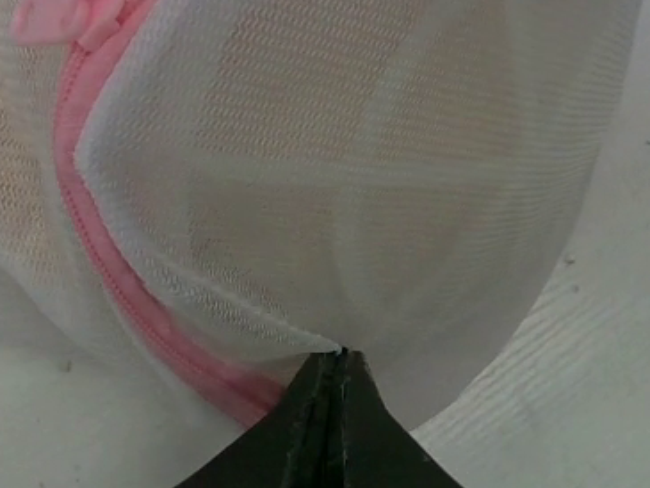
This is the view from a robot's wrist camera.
Farther one, pixel (280, 221) or pixel (622, 168)? Reply in plain English.
Answer:
Probably pixel (622, 168).
Depth to pixel (65, 382), please. I need it in cm. A rough figure will do. Reply in plain English.
Answer:
Looks like 19 cm.
Tell me how far into the scene pixel (235, 159) sits, measured from the camera. I need it in cm. A rough figure will do. Reply in plain English.
Answer:
11 cm from the camera.
Can you measure pixel (280, 221) to pixel (27, 380), in cm? A rough figure will do. Reply in plain English.
Answer:
It's about 11 cm.
Depth of pixel (27, 380) from the viewer, in cm? A rough figure will do. Reply in plain English.
Answer:
Its depth is about 19 cm.
Is pixel (178, 73) or pixel (552, 310) the nearer one? Reply in plain English.
Answer:
Pixel (178, 73).
Not the pixel distance, the real one: how far is pixel (178, 73) from pixel (622, 168), in cm? A rough figure will do. Reply in plain English.
Answer:
Straight line: 17 cm.
How far is pixel (65, 382) to pixel (552, 310), in cm? A rough figure will do. Reply in plain English.
Answer:
My estimate is 14 cm.
